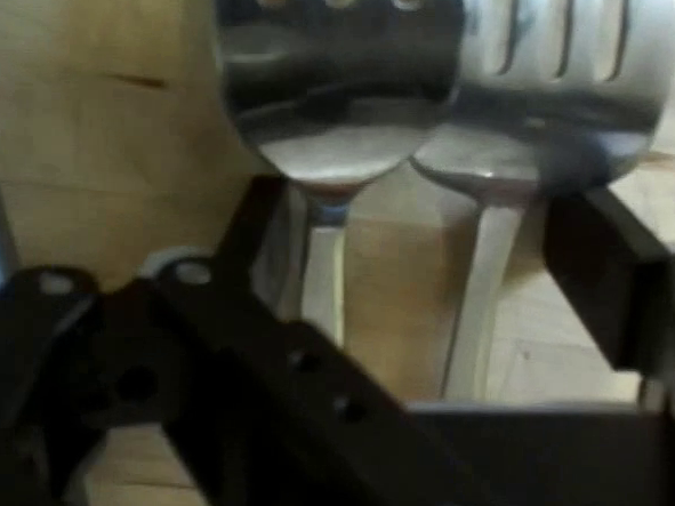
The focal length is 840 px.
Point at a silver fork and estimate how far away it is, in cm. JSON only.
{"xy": [544, 134], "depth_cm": 14.3}
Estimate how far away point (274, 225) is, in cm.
14.6
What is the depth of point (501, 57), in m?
0.140
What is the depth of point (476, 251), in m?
0.167
